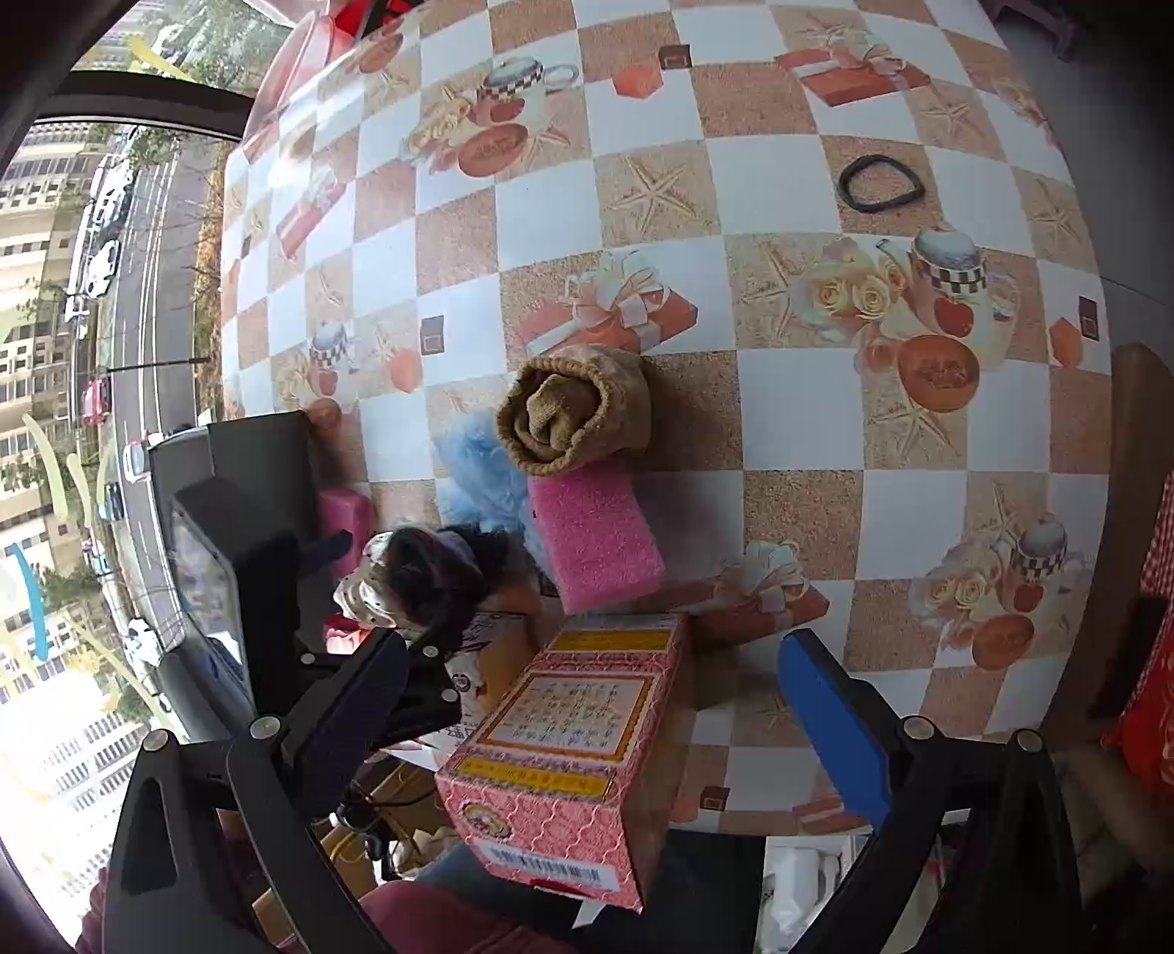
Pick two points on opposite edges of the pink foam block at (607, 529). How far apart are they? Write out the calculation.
True size ~ 4.6 cm
Edge pixels: (546, 548), (643, 519)
Size in the image = sqrt((643 - 546)**2 + (548 - 519)**2) = 101 px
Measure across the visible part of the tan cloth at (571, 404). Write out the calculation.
True size ~ 4.8 cm
Edge pixels: (556, 352), (588, 462)
Size in the image = sqrt((588 - 556)**2 + (462 - 352)**2) = 115 px
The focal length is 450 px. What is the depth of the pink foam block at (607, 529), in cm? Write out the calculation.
Depth = focal length * true size / size in the image = 450 * 4.6 / 101 = 20.5 cm
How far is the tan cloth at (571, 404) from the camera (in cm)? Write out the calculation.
Depth = focal length * true size / size in the image = 450 * 4.8 / 115 = 18.8 cm
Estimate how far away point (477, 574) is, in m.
0.24
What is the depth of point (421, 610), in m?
0.24
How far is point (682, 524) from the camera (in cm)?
24.5
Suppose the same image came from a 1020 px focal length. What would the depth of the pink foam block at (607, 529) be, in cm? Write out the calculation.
Depth = focal length * true size / size in the image = 1020 * 4.6 / 101 = 46.5 cm
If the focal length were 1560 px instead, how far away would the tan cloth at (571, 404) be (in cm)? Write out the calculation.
Depth = focal length * true size / size in the image = 1560 * 4.8 / 115 = 65.1 cm
